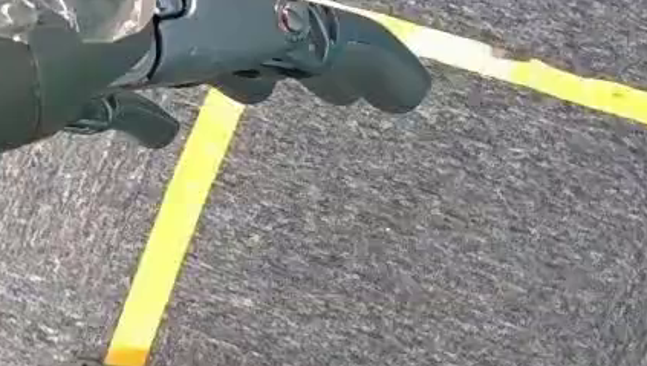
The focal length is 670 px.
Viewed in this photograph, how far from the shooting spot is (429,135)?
1.786 feet

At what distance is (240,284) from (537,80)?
0.930 ft

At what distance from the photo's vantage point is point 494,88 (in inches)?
21.66

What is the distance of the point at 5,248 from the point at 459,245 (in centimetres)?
37.5

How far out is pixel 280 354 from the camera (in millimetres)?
516

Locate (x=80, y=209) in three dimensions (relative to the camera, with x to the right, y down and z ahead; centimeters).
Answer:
(-20.4, 2.1, 54.1)

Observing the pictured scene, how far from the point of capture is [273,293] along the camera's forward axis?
1.721ft

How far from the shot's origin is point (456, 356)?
51.4 cm

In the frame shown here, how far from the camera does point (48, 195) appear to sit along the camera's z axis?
0.54 meters

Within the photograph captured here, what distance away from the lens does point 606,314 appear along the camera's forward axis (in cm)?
51.7

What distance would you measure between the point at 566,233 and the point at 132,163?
13.78 inches

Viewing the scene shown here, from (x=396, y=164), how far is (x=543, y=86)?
129mm

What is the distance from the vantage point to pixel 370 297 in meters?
0.52

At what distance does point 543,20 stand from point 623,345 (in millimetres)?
259

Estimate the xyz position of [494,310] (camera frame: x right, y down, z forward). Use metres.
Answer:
(0.131, 0.099, 0.519)

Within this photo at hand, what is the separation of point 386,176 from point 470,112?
83 millimetres

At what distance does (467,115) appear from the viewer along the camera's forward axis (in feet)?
1.79

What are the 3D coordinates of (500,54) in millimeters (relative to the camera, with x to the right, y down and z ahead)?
(138, -100, 554)
